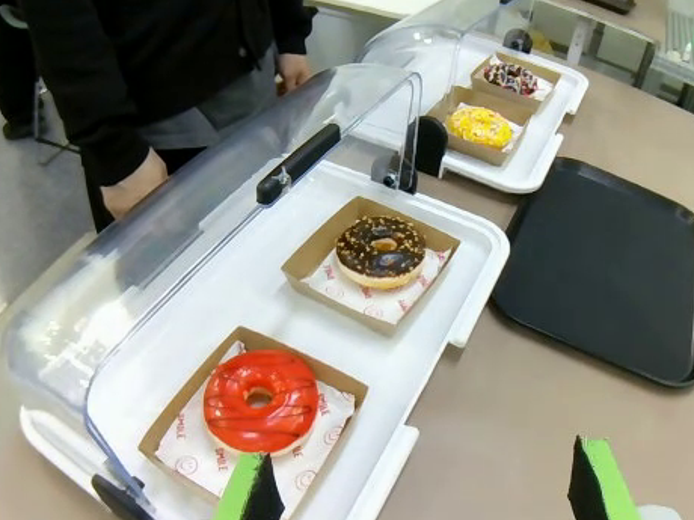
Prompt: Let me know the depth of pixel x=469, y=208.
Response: 66.1 cm

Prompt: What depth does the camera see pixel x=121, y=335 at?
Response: 28.4 cm

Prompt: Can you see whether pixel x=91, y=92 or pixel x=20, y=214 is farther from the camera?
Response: pixel x=20, y=214

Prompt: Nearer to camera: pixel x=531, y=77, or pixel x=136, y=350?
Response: pixel x=136, y=350

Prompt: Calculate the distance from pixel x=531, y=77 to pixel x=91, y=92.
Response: 69.2 cm

